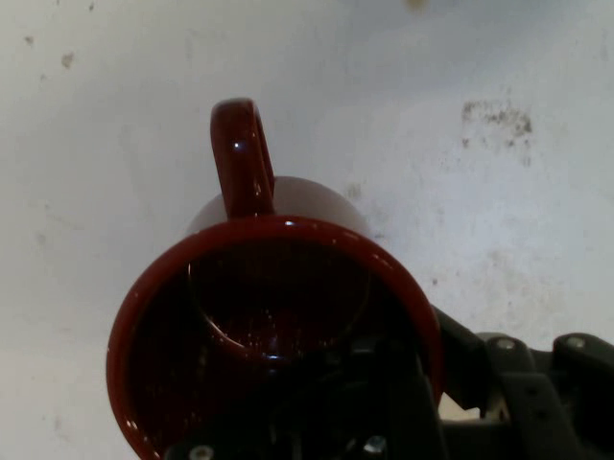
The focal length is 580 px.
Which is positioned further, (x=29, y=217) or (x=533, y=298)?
(x=29, y=217)

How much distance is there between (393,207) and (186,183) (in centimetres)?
10.9

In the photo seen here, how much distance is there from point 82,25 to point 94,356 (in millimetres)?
182

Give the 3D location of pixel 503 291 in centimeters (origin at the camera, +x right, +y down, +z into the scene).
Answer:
(9.3, 3.0, 27.8)

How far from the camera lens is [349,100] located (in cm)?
30.1

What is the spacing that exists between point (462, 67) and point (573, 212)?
0.090 m

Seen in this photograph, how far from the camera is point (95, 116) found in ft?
1.040

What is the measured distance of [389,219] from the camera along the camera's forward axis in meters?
0.290

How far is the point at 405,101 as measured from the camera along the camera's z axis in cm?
29.7

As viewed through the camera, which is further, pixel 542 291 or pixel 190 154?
pixel 190 154

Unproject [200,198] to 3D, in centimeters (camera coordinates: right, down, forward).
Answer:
(-5.6, -1.6, 30.3)

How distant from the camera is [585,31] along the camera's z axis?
0.953 feet

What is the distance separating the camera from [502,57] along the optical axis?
0.294 metres

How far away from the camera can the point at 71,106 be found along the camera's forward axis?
0.319 m

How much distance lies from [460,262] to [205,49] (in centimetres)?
17.5

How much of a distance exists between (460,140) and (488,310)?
8.5 centimetres

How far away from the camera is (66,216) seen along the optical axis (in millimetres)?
311

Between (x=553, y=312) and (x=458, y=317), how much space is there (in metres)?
0.043

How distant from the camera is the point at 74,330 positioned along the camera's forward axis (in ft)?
0.993

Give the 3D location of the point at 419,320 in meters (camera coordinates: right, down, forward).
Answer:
(0.029, 0.024, 0.151)
